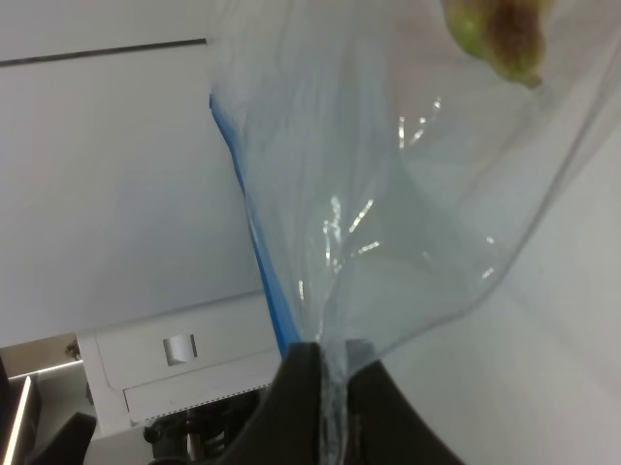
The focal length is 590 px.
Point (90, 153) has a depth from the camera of 0.642 meters.
